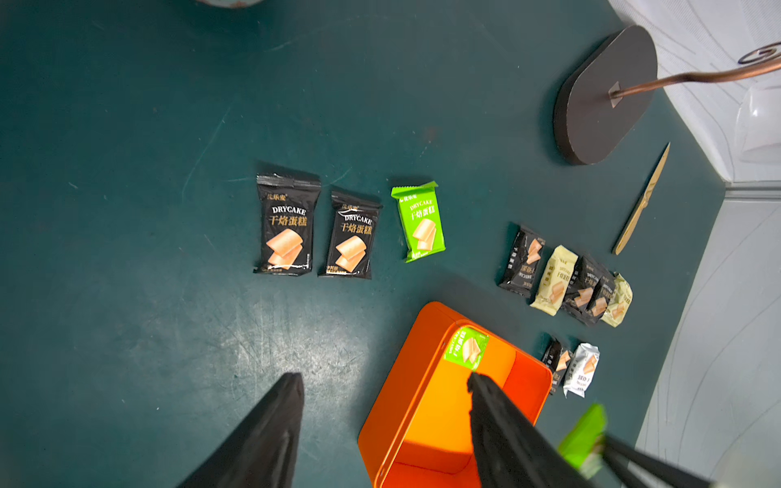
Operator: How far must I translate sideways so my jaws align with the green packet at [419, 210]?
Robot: 33 millimetres right
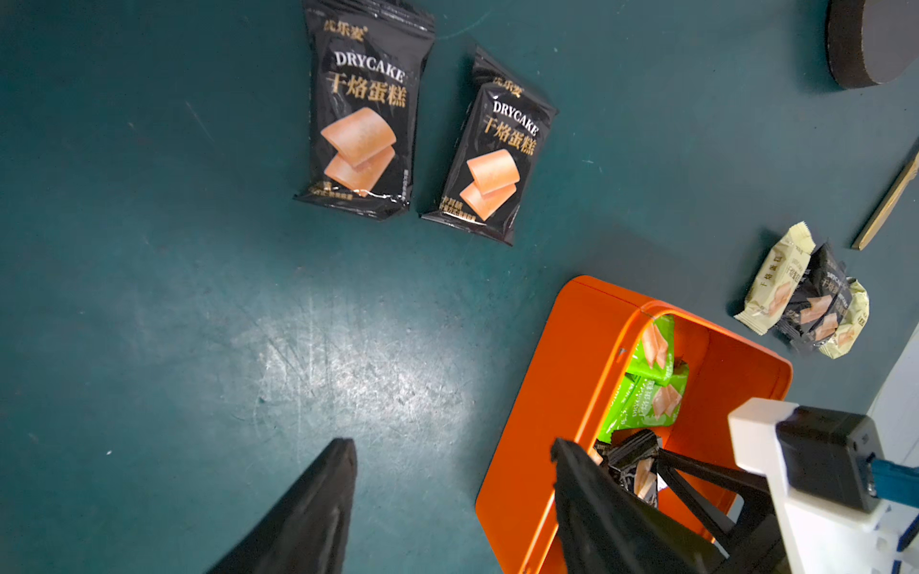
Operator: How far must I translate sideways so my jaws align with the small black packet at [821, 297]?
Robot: 335 millimetres right
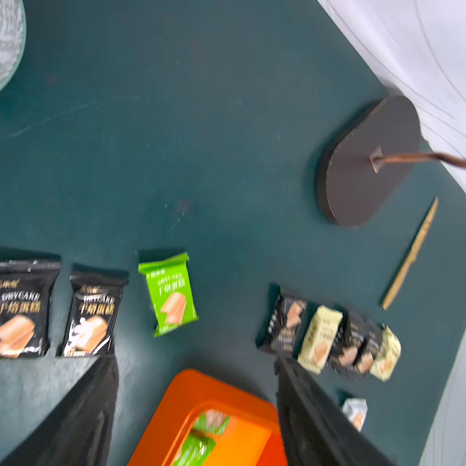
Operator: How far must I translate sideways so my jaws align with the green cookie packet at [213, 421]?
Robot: 18 millimetres right
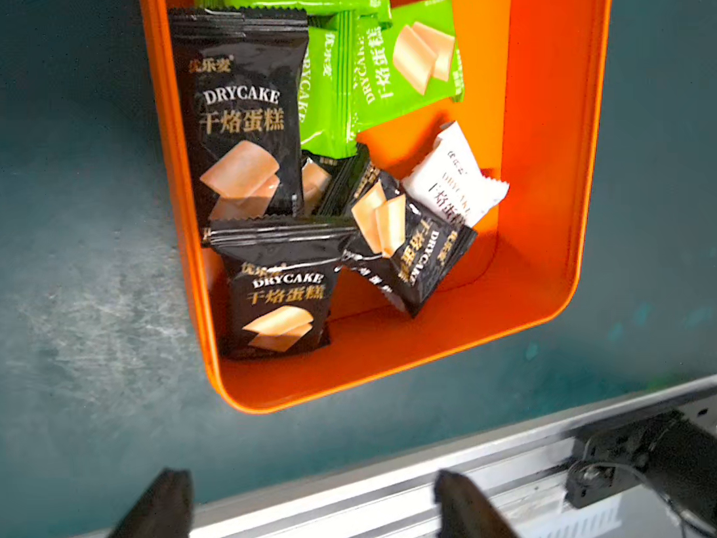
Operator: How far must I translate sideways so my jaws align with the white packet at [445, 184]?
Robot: 65 millimetres right
